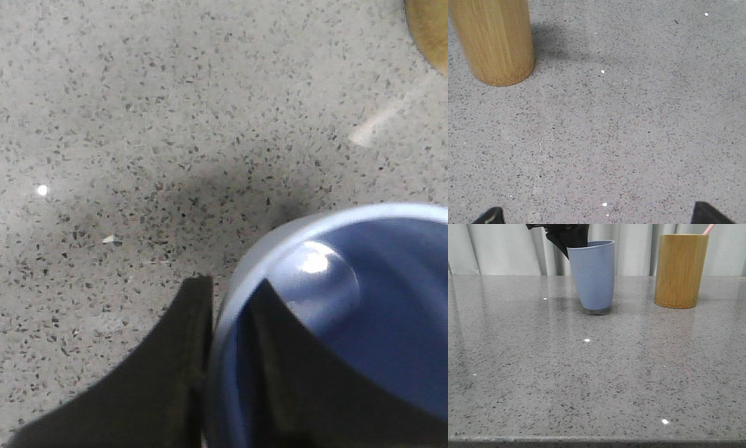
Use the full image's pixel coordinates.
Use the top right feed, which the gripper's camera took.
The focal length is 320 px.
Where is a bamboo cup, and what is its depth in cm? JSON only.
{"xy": [489, 34], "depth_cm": 31.2}
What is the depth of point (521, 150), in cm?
33.7
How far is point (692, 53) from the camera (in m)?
0.441
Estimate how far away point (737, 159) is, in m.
0.352
